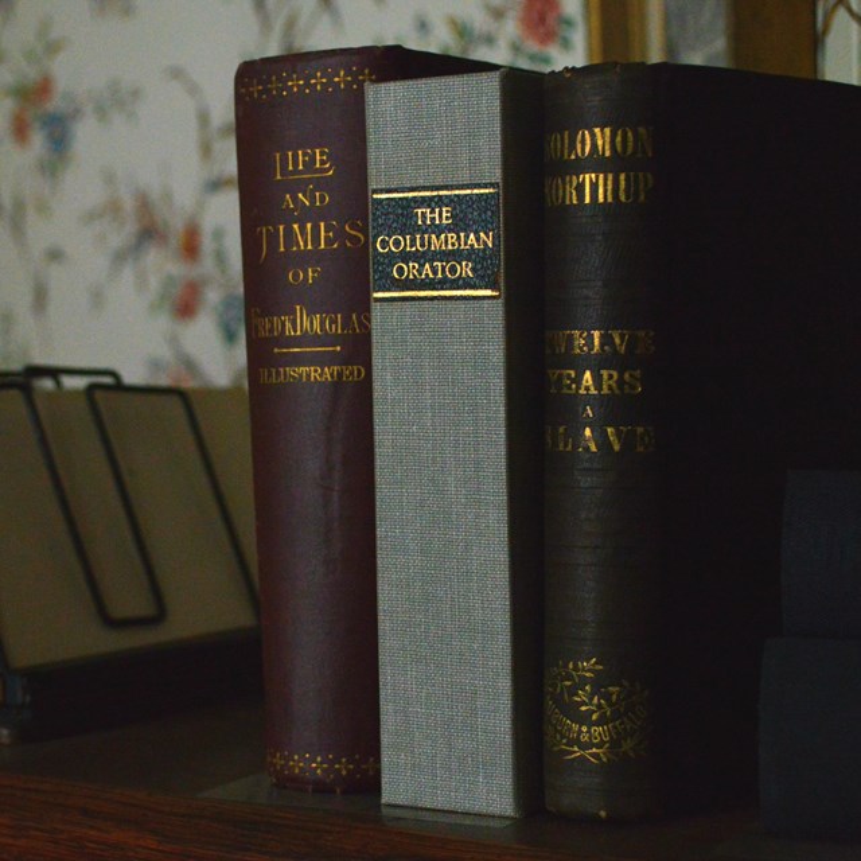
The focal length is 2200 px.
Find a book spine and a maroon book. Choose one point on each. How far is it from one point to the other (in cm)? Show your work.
Book spine: pixel (604, 443), depth ≈ 58.4 cm
Maroon book: pixel (316, 401), depth ≈ 62.6 cm
Offset in the image plane ≈ 7.9 cm
Depth offset = 62.6 - 58.4 = 4.2 cm
Straight-line distance = sqrt(offset in the image plane^2 + depth offset^2) = sqrt(7.9^2 + 4.2^2) = 8.9 cm
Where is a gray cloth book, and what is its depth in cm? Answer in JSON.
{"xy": [458, 435], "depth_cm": 59.6}
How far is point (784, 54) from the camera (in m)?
0.772
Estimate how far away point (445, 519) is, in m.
0.599
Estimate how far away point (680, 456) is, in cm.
59.3
